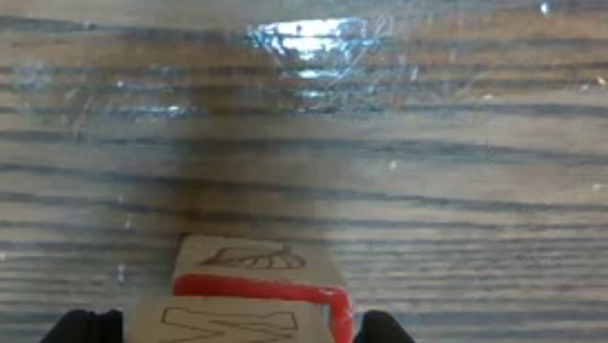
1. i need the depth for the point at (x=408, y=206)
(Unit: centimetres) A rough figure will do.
about 15 centimetres
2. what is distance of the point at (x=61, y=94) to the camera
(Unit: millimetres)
about 142 millimetres
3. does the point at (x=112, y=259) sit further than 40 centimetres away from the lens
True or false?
false
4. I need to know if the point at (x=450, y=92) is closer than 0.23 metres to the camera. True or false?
true
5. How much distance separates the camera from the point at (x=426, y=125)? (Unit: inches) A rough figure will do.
about 6 inches
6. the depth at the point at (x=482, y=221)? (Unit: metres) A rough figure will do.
about 0.15 metres
